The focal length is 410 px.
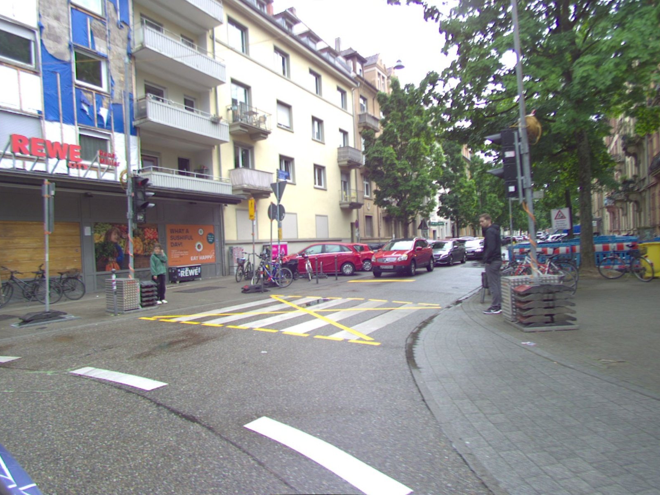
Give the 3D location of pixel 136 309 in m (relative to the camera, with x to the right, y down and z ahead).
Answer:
(-4.65, 1.45, 9.77)

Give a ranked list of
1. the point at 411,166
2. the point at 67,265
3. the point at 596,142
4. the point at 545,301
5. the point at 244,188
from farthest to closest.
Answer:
the point at 411,166 > the point at 244,188 > the point at 596,142 > the point at 67,265 > the point at 545,301

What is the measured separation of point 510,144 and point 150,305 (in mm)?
8586

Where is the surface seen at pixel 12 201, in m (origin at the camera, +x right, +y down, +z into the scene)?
(-9.67, -1.38, 12.33)

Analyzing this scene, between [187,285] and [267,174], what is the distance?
7813 millimetres

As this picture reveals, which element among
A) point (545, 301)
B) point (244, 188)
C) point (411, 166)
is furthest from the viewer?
point (411, 166)

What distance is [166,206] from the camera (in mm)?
17253

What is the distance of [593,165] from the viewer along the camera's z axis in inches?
577

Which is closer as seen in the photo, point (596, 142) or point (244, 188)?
point (596, 142)

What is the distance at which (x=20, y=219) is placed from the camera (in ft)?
41.0

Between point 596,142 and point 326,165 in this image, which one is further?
point 326,165

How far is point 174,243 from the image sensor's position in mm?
17553

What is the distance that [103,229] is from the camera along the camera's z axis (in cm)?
1480

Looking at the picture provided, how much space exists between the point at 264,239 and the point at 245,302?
12101mm

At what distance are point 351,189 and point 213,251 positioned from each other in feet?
53.1

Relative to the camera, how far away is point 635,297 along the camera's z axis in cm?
899

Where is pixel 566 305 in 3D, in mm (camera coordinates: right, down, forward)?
(3587, 862, 6334)

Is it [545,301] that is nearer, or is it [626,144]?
[545,301]

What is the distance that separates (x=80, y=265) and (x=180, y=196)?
4.19 metres

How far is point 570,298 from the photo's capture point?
636cm

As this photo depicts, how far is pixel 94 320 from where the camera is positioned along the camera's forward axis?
9023 mm

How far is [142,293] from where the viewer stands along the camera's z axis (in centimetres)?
1002

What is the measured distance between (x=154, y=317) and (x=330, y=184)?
21.6 meters
